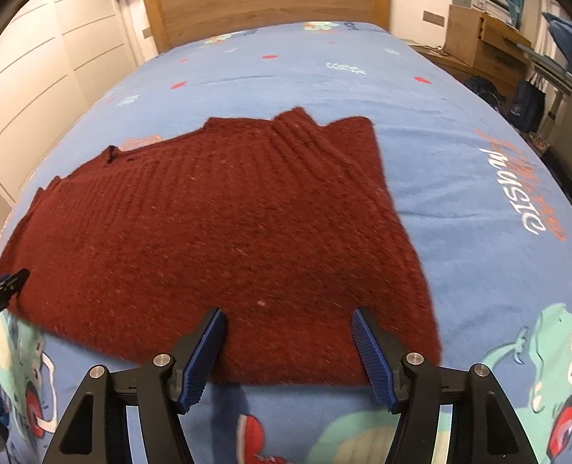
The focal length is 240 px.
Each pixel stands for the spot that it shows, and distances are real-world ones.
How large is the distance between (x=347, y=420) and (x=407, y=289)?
8.0 cm

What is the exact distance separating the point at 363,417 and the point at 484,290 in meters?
0.123

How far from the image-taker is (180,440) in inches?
1.55

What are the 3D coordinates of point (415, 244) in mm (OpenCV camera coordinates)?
(95, 8, 160)

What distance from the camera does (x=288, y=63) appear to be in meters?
0.460

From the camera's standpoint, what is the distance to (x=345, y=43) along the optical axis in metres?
0.638

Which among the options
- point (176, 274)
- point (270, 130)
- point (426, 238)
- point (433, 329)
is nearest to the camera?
point (433, 329)

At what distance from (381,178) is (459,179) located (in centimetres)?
11.6

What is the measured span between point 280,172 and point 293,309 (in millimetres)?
100

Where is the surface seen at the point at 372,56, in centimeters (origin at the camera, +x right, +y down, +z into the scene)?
(23.7, -50.1, 51.4)

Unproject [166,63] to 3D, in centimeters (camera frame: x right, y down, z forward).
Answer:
(-51.9, -74.3, 76.4)

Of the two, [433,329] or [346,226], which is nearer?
[433,329]

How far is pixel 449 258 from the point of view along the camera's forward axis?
14.9 centimetres

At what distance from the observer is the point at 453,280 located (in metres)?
0.139

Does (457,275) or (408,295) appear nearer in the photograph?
(408,295)

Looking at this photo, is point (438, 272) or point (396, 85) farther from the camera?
point (396, 85)

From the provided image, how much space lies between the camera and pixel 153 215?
158mm

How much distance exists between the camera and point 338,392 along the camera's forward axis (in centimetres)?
11.1

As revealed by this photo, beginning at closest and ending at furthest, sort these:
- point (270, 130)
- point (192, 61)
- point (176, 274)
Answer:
point (176, 274)
point (270, 130)
point (192, 61)

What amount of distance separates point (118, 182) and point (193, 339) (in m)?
0.194

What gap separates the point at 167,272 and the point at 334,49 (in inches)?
28.96

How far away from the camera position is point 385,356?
7.1cm

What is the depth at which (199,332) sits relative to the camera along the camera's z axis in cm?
8.7
